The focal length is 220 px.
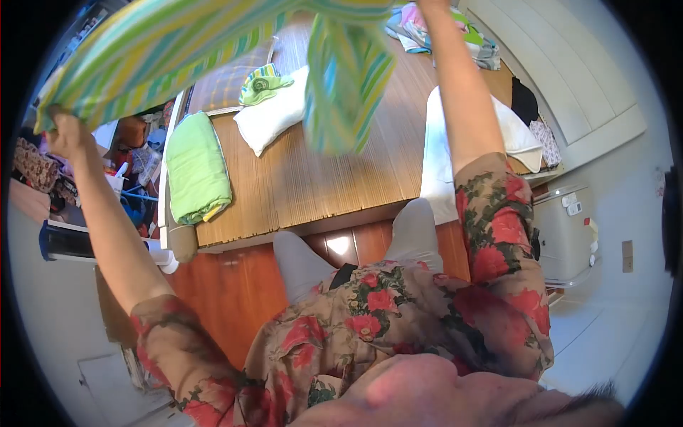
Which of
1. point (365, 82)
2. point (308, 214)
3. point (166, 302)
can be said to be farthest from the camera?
point (308, 214)

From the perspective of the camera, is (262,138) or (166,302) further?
(262,138)

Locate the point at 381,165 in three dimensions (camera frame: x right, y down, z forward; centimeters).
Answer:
(13.3, -20.1, 75.5)

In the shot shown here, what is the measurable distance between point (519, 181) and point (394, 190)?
21.68 inches

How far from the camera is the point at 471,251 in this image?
0.223m

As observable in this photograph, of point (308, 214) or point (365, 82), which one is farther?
point (308, 214)

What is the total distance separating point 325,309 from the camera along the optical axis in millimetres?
331

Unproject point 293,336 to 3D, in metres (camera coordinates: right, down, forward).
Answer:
(-0.067, 0.151, 0.255)

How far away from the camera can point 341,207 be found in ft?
2.434

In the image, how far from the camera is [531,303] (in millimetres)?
139

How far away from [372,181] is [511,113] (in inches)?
29.49

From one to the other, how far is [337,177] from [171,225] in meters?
0.725

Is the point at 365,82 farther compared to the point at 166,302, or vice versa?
the point at 365,82

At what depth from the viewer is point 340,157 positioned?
2.514 ft

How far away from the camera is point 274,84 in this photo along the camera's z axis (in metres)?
0.752

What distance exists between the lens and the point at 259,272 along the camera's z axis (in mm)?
1138

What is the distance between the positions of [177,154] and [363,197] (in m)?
0.783

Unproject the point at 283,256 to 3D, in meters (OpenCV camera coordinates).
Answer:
(-0.197, 0.111, 0.678)

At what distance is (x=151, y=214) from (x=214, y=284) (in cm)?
84.2

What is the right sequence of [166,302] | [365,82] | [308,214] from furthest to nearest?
[308,214], [365,82], [166,302]

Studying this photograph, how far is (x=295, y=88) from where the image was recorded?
0.759m

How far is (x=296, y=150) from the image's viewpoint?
0.793 meters

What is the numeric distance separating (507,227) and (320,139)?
1.678 feet
